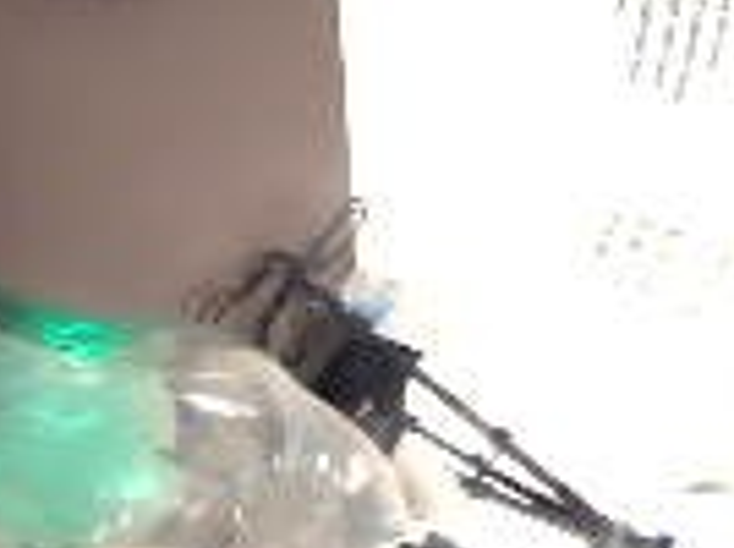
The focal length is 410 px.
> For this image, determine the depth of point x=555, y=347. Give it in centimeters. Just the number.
54.0
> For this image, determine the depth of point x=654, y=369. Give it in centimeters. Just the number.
47.6
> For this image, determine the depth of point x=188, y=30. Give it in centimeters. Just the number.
27.7
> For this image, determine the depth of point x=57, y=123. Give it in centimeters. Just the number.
20.9
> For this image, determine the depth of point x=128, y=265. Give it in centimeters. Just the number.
29.0
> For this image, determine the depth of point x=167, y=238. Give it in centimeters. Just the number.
32.1
